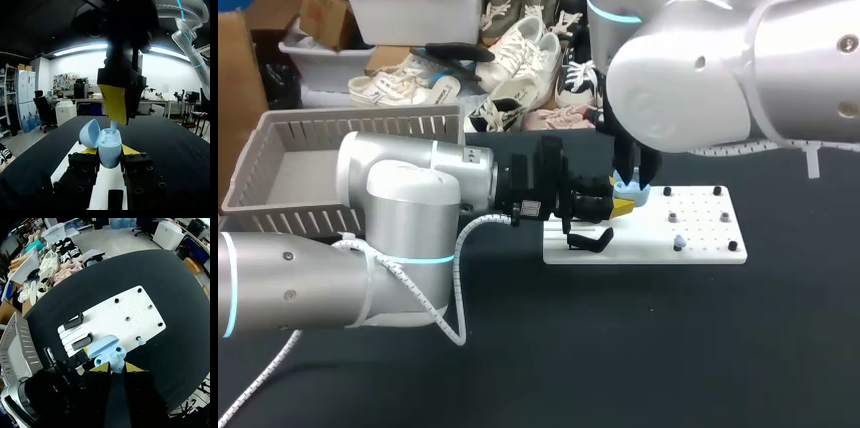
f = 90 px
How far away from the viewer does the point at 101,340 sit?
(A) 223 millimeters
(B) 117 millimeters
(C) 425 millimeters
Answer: (B)
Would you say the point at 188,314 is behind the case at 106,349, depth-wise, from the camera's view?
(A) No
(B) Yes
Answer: (B)
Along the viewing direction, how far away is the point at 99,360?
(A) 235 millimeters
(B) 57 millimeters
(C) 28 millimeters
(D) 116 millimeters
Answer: (D)
